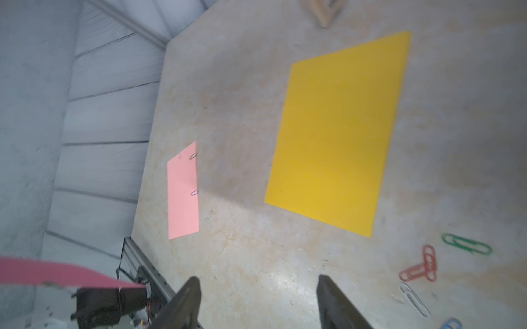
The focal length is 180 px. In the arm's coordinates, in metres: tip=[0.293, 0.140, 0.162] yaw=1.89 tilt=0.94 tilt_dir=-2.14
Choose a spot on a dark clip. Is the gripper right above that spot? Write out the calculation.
Dark clip: at (193, 156)
Where the gripper would land: (349, 247)
Error right in the picture ≈ -0.338 m
Error up in the picture ≈ 0.164 m
Picture right, in the arm's axes = (cos(yaw), sin(yaw)) = (cos(1.89), sin(1.89)) = (-0.314, 0.949)
Picture up, in the arm's axes = (-sin(yaw), cos(yaw)) = (-0.949, -0.314)
Move = error right * picture right + error up * picture up = -0.338 * (-0.314, 0.949) + 0.164 * (-0.949, -0.314) = (-0.050, -0.372) m
Target = tip + move = (0.293, 0.140) + (-0.050, -0.372) = (0.243, -0.232) m
Length of the move = sqrt((-0.050)^2 + (-0.372)^2) = 0.375 m
Lined up (within 0.02 m)? 0.375 >= 0.02, so no
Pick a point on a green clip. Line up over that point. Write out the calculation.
Green clip: at (467, 244)
Where the gripper would land: (349, 247)
Error right in the picture ≈ 0.091 m
Error up in the picture ≈ 0.011 m
Picture right, in the arm's axes = (cos(yaw), sin(yaw)) = (cos(1.89), sin(1.89)) = (-0.314, 0.949)
Picture up, in the arm's axes = (-sin(yaw), cos(yaw)) = (-0.949, -0.314)
Move = error right * picture right + error up * picture up = 0.091 * (-0.314, 0.949) + 0.011 * (-0.949, -0.314) = (-0.039, 0.083) m
Target = tip + move = (0.293, 0.140) + (-0.039, 0.083) = (0.254, 0.223) m
Length of the move = sqrt((-0.039)^2 + 0.083^2) = 0.092 m
Lined up already (within 0.02 m)? 0.092 >= 0.02, so no
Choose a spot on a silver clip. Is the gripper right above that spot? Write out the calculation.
Silver clip: at (414, 299)
Where the gripper would land: (349, 247)
Error right in the picture ≈ 0.051 m
Error up in the picture ≈ -0.036 m
Picture right, in the arm's axes = (cos(yaw), sin(yaw)) = (cos(1.89), sin(1.89)) = (-0.314, 0.949)
Picture up, in the arm's axes = (-sin(yaw), cos(yaw)) = (-0.949, -0.314)
Move = error right * picture right + error up * picture up = 0.051 * (-0.314, 0.949) + (-0.036) * (-0.949, -0.314) = (0.018, 0.060) m
Target = tip + move = (0.293, 0.140) + (0.018, 0.060) = (0.311, 0.200) m
Length of the move = sqrt(0.018^2 + 0.060^2) = 0.063 m
Lined up (within 0.02 m)? 0.063 >= 0.02, so no
